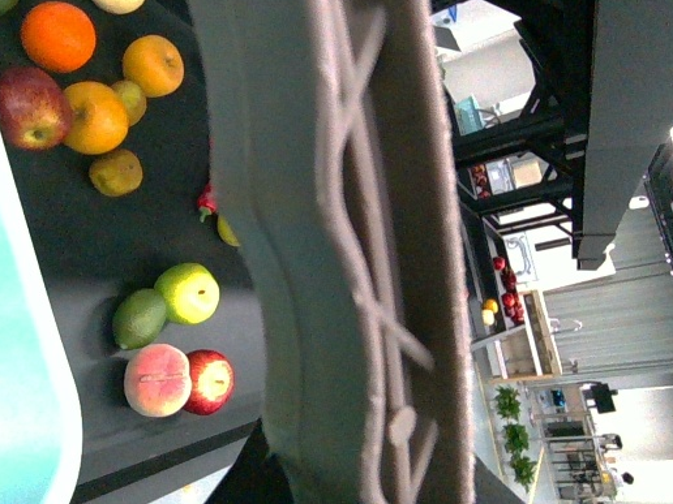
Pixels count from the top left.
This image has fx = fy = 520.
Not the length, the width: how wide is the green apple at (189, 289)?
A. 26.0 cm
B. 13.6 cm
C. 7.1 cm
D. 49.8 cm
C.

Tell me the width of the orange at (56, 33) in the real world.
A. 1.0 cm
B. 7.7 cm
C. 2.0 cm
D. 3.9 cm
B.

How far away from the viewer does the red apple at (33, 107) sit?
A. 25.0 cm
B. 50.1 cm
B.

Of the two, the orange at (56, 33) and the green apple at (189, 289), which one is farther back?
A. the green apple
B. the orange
A.

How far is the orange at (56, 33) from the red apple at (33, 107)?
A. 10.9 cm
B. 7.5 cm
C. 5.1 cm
A.

